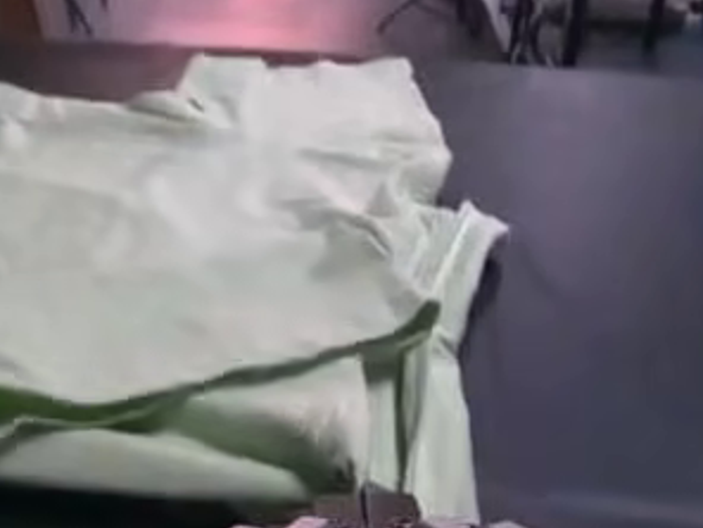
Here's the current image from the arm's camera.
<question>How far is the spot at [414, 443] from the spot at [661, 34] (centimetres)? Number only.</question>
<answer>346.2</answer>
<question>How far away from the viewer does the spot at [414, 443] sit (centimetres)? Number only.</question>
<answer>26.7</answer>
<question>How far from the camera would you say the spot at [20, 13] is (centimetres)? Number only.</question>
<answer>118.0</answer>
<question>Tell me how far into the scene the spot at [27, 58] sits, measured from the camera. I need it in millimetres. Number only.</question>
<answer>605</answer>
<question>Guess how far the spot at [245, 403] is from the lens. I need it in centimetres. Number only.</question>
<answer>25.2</answer>
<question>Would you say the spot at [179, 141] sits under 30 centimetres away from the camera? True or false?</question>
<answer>False.</answer>
